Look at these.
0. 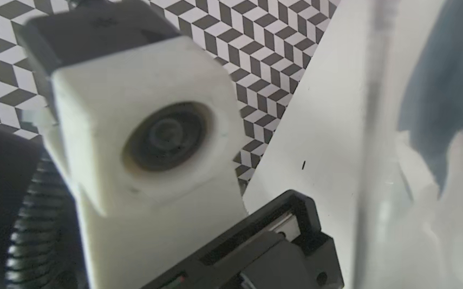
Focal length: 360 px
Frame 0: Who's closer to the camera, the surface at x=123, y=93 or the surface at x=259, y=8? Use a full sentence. Comparing the surface at x=123, y=93 and the surface at x=259, y=8, the smaller distance from the camera belongs to the surface at x=123, y=93.
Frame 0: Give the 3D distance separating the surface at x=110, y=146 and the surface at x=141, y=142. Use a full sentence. The distance from the surface at x=110, y=146 to the surface at x=141, y=142 is 0.6 cm.
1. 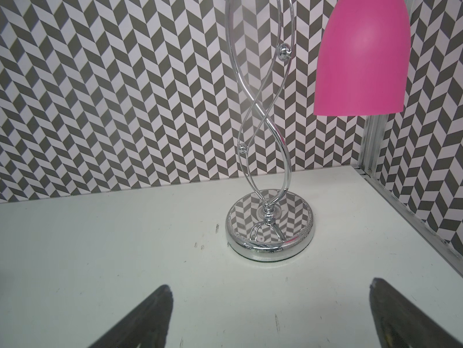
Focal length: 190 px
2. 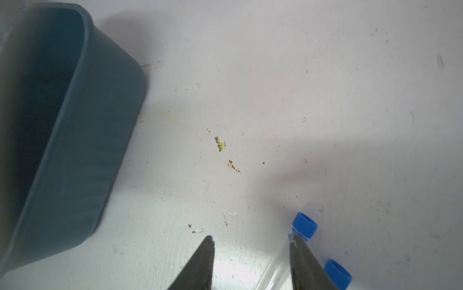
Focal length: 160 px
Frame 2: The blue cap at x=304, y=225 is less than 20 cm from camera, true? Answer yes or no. yes
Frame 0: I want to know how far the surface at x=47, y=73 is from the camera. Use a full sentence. The depth of the surface at x=47, y=73 is 9.4 cm.
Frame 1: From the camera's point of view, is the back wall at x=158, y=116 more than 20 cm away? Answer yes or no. yes
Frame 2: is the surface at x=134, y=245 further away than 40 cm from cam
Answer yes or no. no
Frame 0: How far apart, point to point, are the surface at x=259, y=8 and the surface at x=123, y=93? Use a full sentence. From the surface at x=259, y=8 to the surface at x=123, y=93 it is 55.0 cm.
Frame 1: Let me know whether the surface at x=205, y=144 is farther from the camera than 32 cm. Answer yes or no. yes
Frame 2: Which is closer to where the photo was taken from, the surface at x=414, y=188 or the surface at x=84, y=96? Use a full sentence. When the surface at x=414, y=188 and the surface at x=84, y=96 are compared by distance to the camera, the closer is the surface at x=414, y=188.
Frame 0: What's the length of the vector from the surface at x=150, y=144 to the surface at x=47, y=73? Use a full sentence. The distance from the surface at x=150, y=144 to the surface at x=47, y=73 is 2.5 cm.
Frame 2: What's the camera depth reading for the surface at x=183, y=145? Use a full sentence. The surface at x=183, y=145 sits 16.8 cm from the camera.
